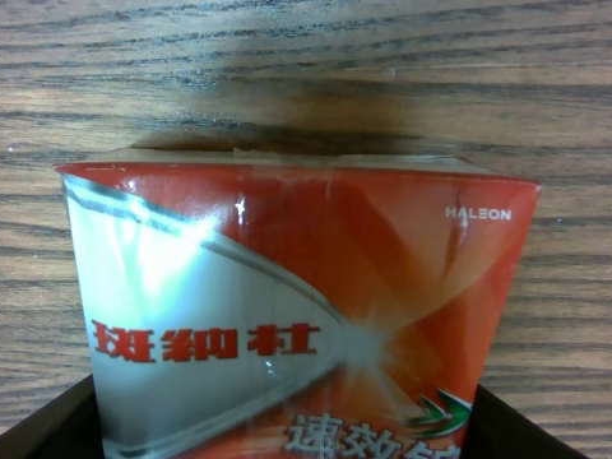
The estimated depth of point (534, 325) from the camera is 4.1 inches.
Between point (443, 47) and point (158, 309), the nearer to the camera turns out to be point (158, 309).
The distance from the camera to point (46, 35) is 3.0 inches.
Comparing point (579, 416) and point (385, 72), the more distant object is point (579, 416).
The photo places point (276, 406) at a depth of 2.7 inches.
